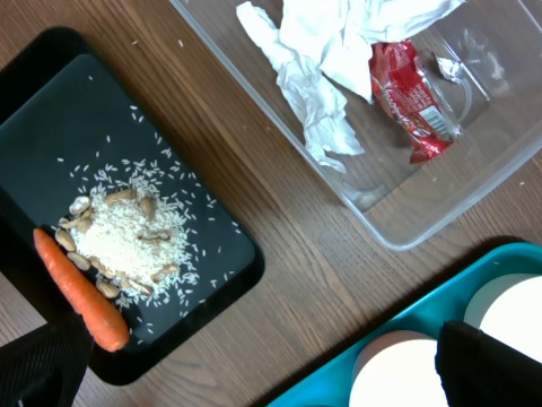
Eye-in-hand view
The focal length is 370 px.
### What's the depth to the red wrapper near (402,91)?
31cm

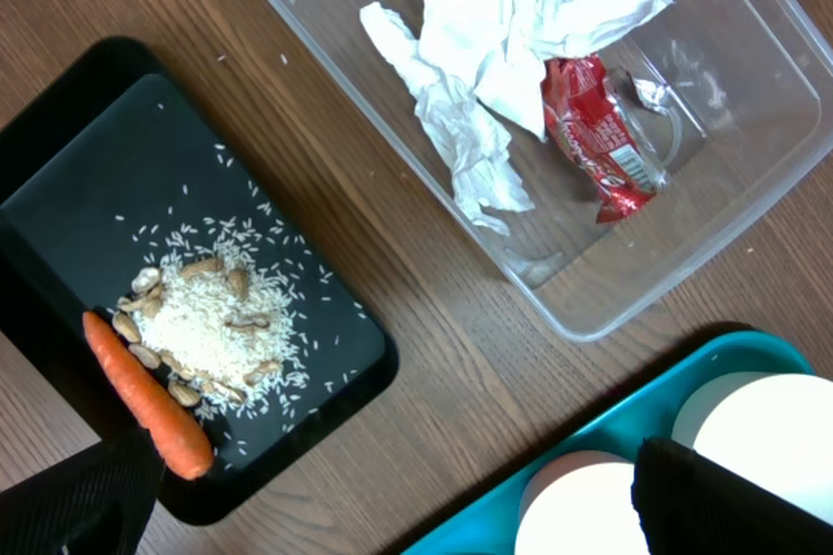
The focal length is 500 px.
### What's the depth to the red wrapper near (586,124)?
31cm

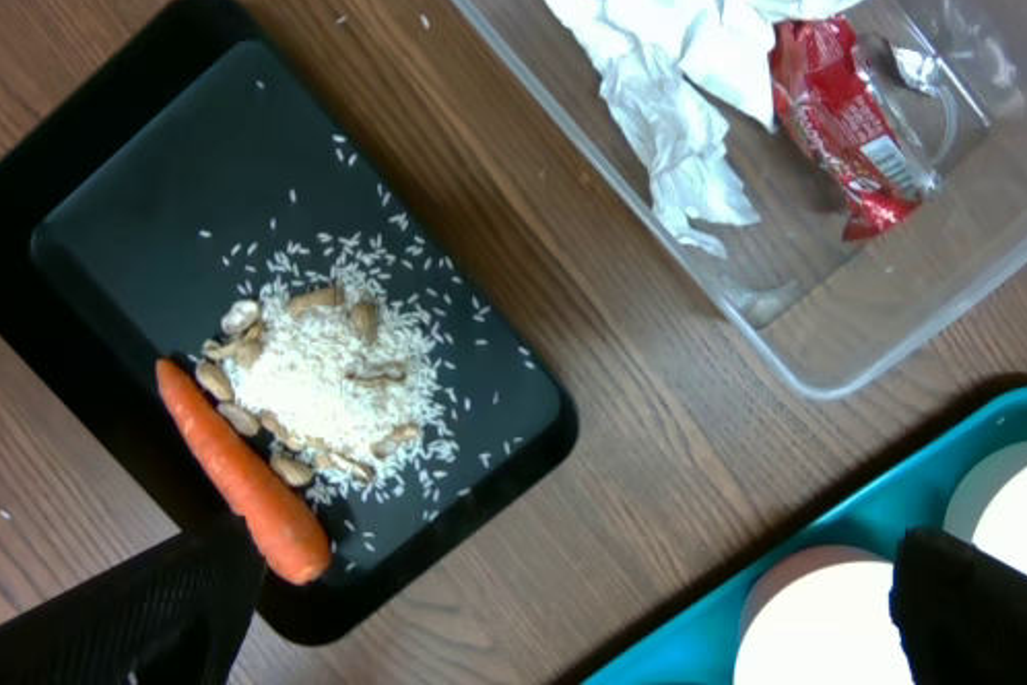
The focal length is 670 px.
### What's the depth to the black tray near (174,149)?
33cm

